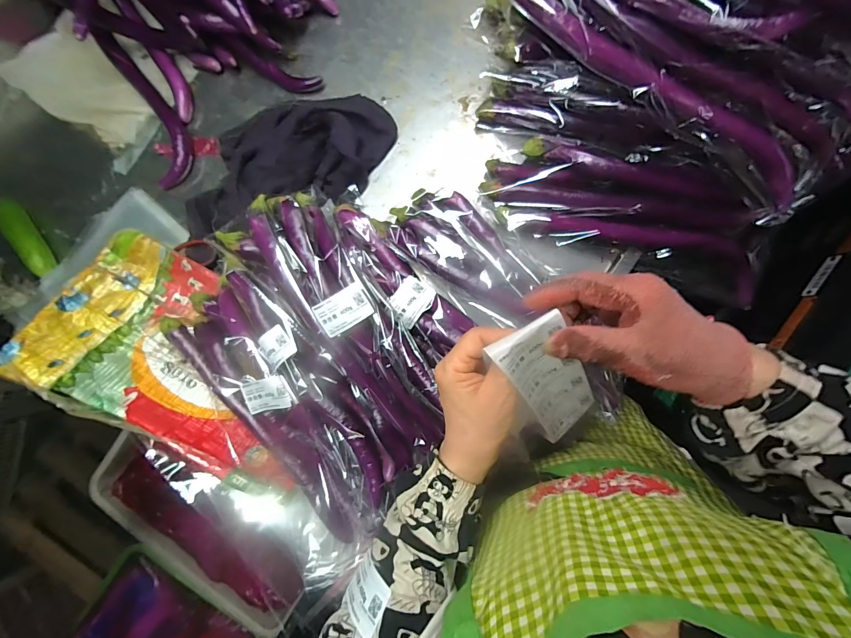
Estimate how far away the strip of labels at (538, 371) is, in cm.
32.3
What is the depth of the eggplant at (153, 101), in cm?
53.2
